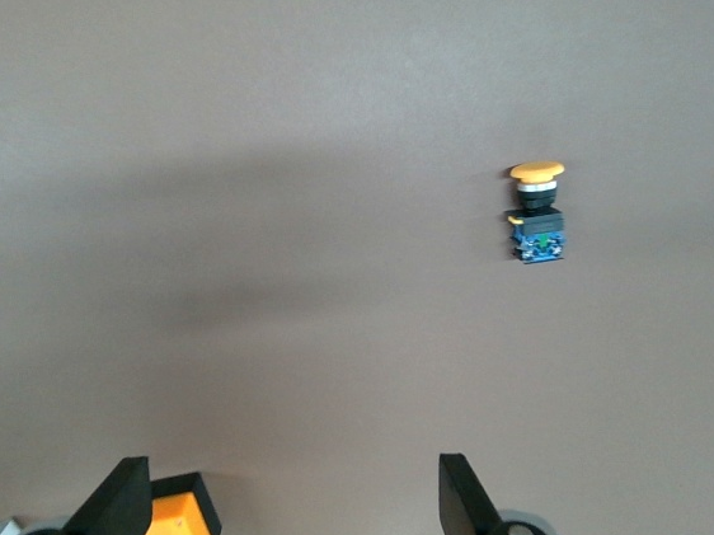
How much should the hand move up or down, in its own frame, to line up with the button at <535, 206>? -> up by 9.6 centimeters
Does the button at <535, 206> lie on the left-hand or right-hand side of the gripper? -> right
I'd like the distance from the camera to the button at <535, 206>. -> around 39.2 centimeters
